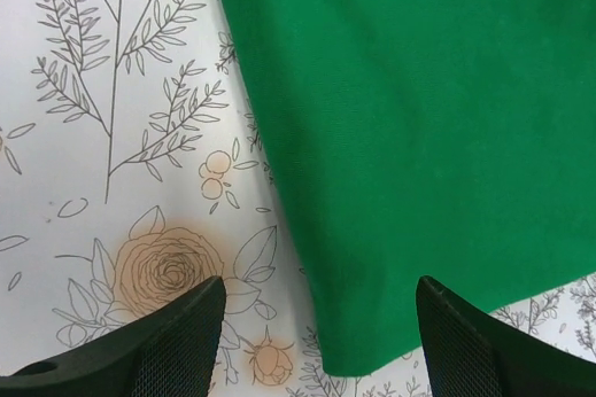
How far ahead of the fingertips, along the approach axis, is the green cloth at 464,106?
8 cm
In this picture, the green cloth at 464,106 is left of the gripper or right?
right
